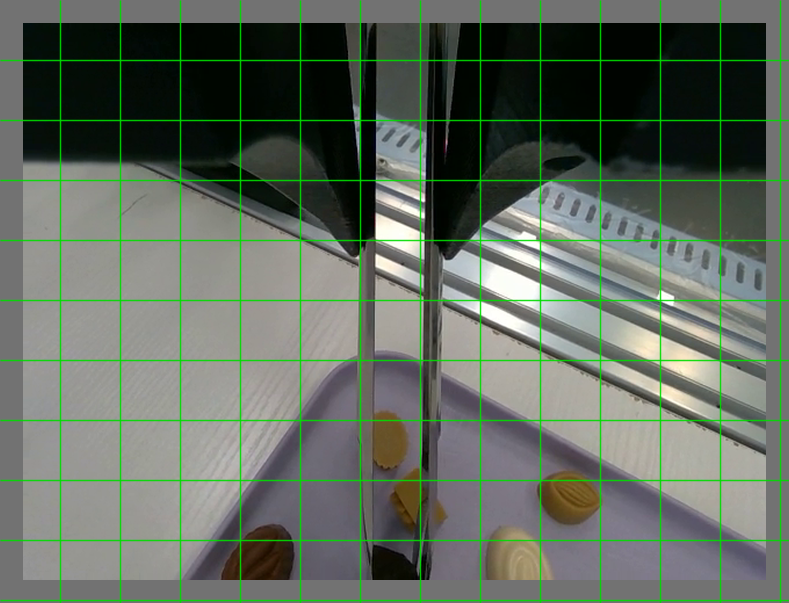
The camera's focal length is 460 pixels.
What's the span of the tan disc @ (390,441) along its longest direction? 2.5 centimetres
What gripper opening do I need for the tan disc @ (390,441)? 1.5 centimetres
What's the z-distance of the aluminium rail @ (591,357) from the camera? 25.2 centimetres
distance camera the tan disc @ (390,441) 20.3 centimetres
